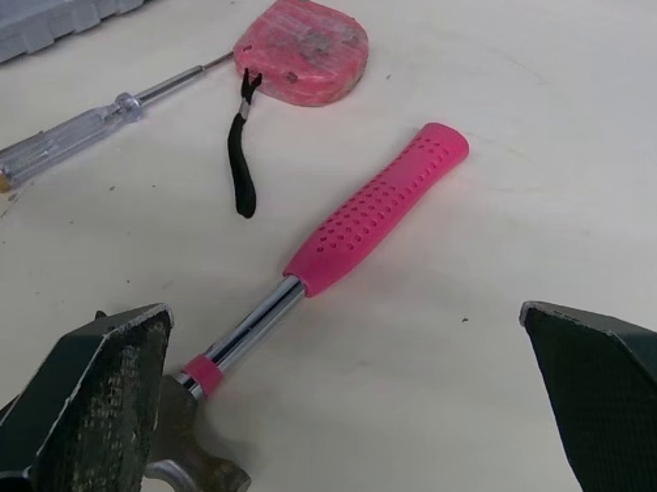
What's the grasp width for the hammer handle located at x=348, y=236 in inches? 0.8
